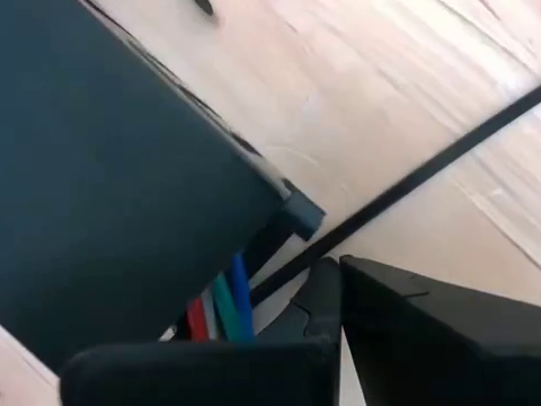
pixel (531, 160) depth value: 10 centimetres
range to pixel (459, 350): 5 centimetres
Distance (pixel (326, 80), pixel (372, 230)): 5 centimetres
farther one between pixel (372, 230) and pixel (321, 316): pixel (372, 230)
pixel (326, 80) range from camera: 11 centimetres
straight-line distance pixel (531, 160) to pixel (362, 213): 5 centimetres
